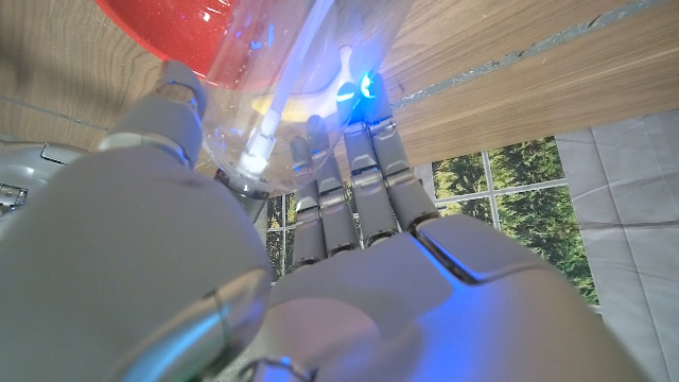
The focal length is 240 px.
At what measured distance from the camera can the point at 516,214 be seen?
0.47 metres

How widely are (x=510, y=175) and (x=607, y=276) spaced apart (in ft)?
0.67

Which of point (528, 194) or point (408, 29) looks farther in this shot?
point (528, 194)

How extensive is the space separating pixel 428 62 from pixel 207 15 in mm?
251

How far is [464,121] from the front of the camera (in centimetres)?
42.1

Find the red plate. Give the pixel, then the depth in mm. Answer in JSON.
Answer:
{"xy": [174, 31], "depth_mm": 227}

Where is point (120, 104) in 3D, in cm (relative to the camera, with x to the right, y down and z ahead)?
(-36.7, -14.5, 40.7)

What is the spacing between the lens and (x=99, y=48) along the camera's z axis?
0.982 feet

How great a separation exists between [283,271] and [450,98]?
30.56 inches

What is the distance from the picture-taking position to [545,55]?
284 mm

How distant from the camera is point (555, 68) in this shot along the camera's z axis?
30.2 cm

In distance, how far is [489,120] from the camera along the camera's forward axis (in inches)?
16.32

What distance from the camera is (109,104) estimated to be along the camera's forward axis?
409mm

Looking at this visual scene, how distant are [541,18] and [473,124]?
0.20m

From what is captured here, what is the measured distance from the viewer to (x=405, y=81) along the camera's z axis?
33.2cm

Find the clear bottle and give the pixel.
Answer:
(270, 96)

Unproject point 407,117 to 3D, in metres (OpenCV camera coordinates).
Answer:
(0.129, -0.127, 0.415)

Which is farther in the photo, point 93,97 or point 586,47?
point 93,97

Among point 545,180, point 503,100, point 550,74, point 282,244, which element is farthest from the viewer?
point 282,244
